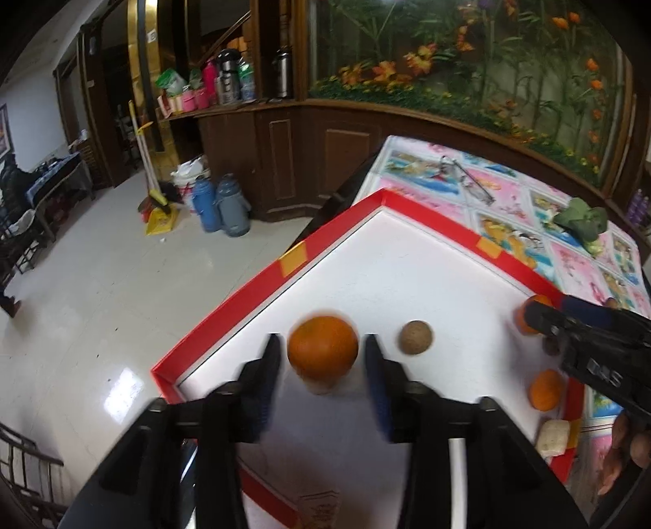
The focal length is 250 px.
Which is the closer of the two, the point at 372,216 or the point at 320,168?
the point at 372,216

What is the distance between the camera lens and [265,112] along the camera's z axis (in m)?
0.999

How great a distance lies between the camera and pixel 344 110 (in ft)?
3.218

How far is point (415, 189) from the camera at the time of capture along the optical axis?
1.014ft

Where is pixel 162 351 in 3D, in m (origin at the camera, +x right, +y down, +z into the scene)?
(-0.711, 0.339, 0.915)

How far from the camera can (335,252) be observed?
0.207 meters

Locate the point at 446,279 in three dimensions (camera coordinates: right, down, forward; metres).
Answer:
(0.104, 0.003, 0.192)

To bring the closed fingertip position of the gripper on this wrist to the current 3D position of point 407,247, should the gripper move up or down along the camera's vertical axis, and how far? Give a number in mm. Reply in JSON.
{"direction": "up", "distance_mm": 60}

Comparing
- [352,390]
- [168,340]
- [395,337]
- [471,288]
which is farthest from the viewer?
[168,340]

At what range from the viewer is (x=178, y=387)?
0.123 meters

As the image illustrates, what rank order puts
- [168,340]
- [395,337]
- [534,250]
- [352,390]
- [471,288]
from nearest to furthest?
[352,390]
[395,337]
[471,288]
[534,250]
[168,340]

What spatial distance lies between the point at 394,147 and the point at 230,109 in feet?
3.278

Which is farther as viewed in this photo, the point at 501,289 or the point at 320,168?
the point at 320,168

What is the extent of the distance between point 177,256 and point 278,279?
4.661 ft

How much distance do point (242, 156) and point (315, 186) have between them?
0.441m

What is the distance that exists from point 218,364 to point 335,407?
74 mm

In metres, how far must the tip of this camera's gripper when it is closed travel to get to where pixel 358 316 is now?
0.044

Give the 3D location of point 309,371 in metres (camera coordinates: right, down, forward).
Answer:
(-0.005, 0.039, 0.098)

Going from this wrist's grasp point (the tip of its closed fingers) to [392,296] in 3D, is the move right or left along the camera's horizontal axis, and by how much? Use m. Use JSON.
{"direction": "right", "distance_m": 0.051}

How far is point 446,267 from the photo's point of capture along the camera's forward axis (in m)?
0.202

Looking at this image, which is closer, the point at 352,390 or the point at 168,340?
the point at 352,390

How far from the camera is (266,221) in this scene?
147.6cm

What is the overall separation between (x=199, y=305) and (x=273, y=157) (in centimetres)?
83.2

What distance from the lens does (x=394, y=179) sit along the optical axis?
31.7 cm

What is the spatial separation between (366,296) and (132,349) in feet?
4.026

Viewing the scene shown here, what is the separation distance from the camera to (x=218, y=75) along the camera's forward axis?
103.6 cm

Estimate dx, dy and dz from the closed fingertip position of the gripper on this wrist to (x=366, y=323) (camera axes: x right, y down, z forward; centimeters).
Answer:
(2.9, -0.3, 3.2)
